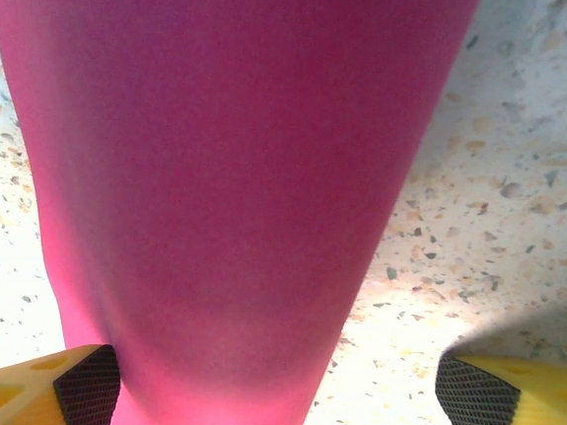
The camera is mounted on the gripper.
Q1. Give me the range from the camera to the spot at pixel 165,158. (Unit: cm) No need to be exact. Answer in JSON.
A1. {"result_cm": 7}

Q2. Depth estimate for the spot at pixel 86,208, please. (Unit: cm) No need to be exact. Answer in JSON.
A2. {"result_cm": 8}

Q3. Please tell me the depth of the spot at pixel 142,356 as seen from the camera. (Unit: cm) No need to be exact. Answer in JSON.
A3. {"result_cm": 9}

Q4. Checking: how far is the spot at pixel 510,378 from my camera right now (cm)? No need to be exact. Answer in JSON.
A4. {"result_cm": 7}

